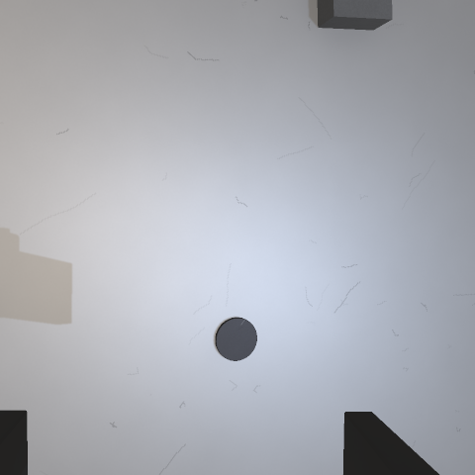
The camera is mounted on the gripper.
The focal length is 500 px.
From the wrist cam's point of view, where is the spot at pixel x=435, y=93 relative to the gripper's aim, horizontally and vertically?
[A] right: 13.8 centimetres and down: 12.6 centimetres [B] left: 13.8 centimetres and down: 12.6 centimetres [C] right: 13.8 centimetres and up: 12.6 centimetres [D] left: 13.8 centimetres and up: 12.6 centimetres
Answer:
[C] right: 13.8 centimetres and up: 12.6 centimetres
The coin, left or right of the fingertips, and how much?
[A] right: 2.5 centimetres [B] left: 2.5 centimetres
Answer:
[A] right: 2.5 centimetres
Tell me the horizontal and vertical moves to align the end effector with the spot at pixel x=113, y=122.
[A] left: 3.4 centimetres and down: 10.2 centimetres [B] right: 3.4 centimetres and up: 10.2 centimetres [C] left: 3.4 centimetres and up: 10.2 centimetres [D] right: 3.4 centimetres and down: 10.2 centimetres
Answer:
[C] left: 3.4 centimetres and up: 10.2 centimetres
